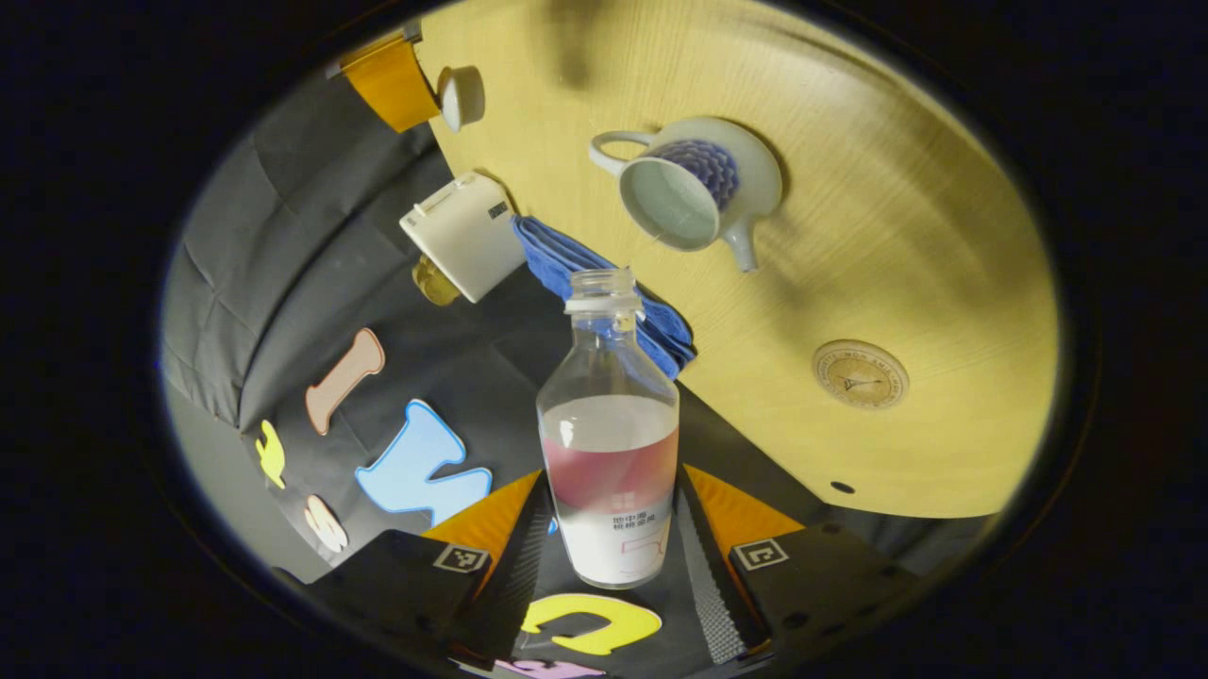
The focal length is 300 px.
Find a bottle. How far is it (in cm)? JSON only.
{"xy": [606, 397], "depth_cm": 10.3}
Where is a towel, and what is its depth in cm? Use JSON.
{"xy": [555, 253], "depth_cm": 42.1}
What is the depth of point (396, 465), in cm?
44.2
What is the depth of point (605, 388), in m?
0.105
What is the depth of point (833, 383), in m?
0.241
